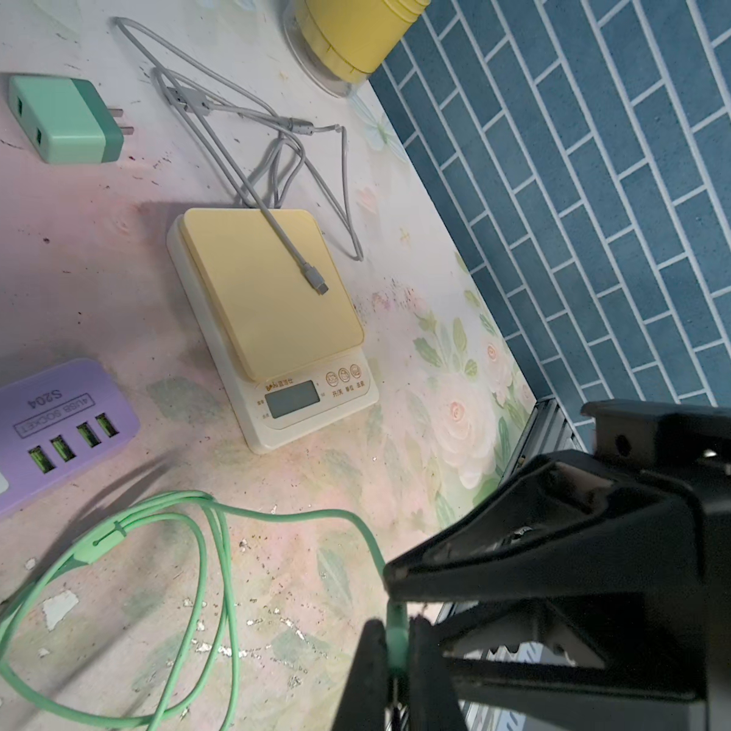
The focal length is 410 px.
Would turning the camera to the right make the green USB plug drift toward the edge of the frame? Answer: yes
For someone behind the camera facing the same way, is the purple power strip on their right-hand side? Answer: no
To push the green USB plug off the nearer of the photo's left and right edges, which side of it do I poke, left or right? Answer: right
